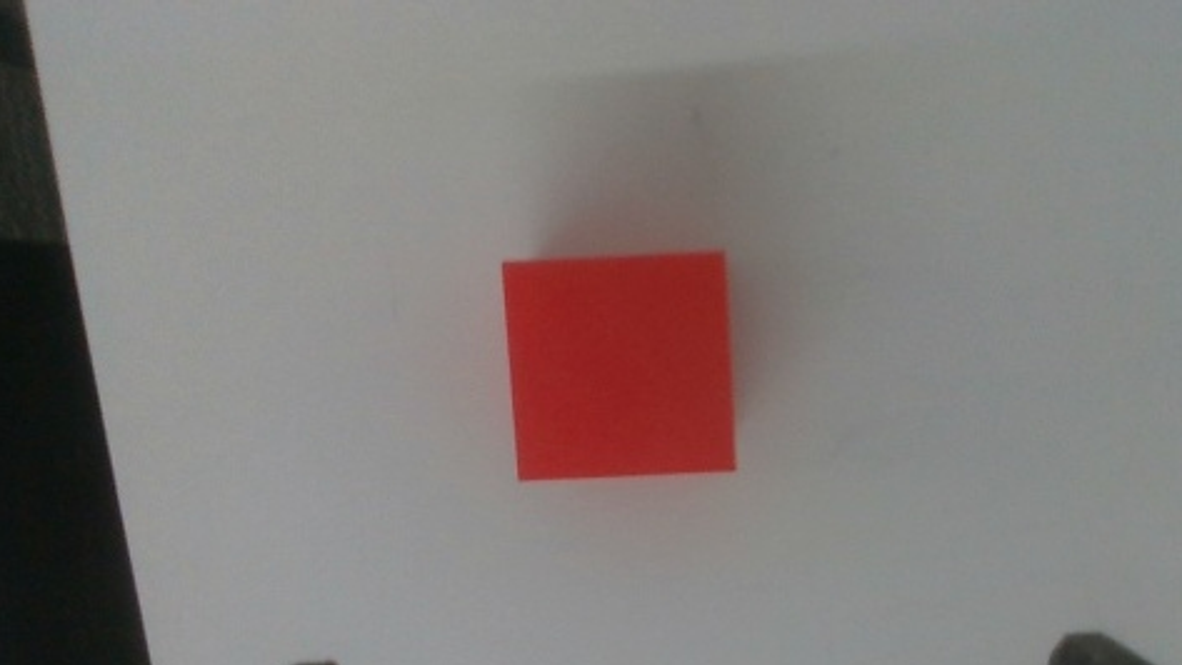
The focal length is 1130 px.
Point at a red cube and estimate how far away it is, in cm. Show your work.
Pixel: (620, 366)
Endpoints: (614, 255), (626, 475)
Span in pixels = sqrt((626 - 614)**2 + (475 - 255)**2) = 220 px
Actual span ~ 4.8 cm
Distance from the camera = focal length * actual span / span in pixels = 1130 * 4.8 / 220 = 24.7 cm
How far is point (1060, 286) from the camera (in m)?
0.29
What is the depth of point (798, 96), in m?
0.29
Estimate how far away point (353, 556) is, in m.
0.30
